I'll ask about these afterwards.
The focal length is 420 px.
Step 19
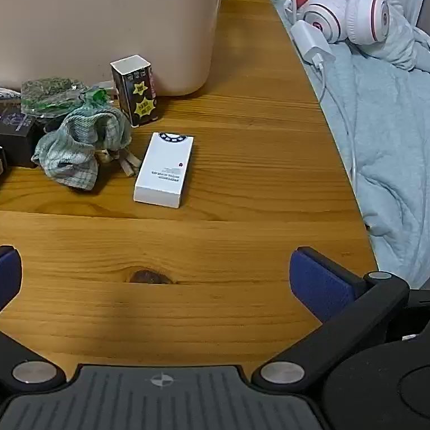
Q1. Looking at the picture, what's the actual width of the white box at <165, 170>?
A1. 1.2 inches

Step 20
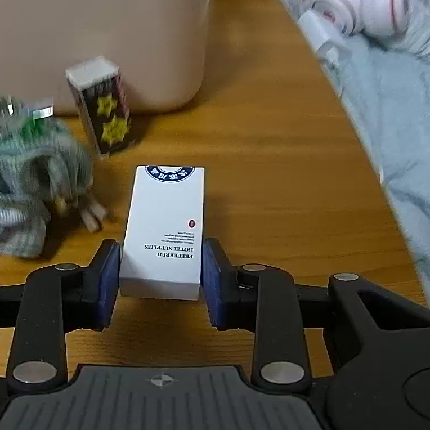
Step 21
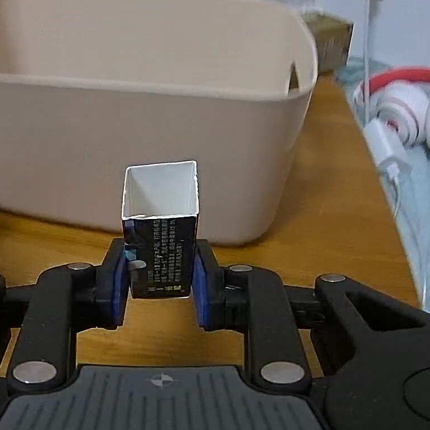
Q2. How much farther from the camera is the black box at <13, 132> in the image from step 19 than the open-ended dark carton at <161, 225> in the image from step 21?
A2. 7.1 inches

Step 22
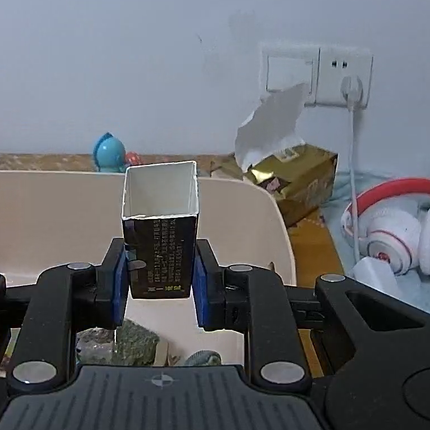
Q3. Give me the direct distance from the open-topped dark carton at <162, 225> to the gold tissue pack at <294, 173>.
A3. 14.7 inches

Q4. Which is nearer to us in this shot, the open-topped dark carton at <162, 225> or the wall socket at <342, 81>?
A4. the open-topped dark carton

